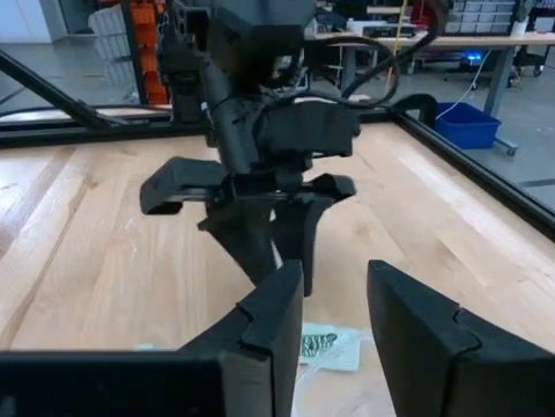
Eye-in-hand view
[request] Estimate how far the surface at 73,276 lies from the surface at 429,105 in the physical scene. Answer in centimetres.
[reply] ~63.6 cm
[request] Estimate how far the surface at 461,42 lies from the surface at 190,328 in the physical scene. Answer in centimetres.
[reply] ~236.7 cm
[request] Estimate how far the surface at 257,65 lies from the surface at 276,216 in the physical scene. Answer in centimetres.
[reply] ~11.7 cm
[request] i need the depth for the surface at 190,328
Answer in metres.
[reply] It's 0.290 m away.
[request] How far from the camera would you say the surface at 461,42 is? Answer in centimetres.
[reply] About 208.5 cm.
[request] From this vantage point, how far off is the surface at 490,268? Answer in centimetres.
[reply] Depth: 34.1 cm.
